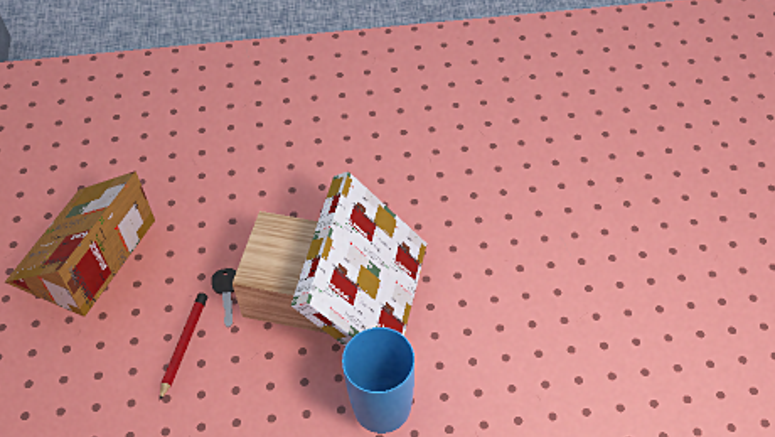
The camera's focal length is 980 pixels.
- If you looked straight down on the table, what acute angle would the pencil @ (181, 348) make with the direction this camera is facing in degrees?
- 17 deg.
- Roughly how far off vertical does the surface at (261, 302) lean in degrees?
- 0 deg.
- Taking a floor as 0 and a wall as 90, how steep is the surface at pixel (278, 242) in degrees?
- 0 deg.
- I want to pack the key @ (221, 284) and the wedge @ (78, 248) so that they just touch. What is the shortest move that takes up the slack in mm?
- 80 millimetres.
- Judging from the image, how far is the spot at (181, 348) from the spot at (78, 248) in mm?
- 117 millimetres.
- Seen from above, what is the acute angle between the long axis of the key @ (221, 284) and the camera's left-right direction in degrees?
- 81 deg.
